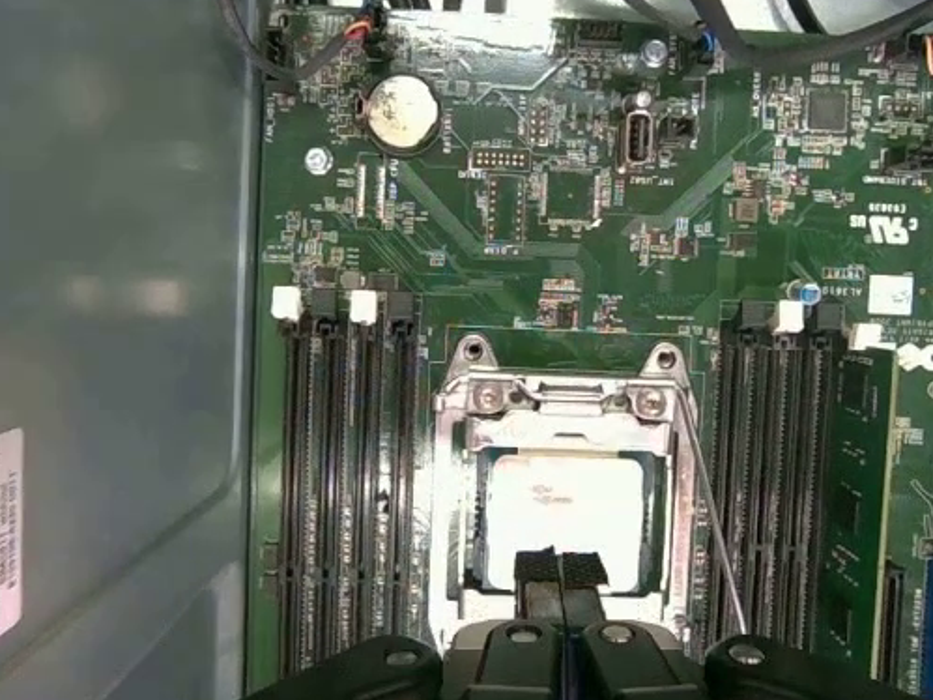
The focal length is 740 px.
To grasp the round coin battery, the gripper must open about 2.3 cm.
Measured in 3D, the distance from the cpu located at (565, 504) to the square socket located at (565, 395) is 3.1 cm.
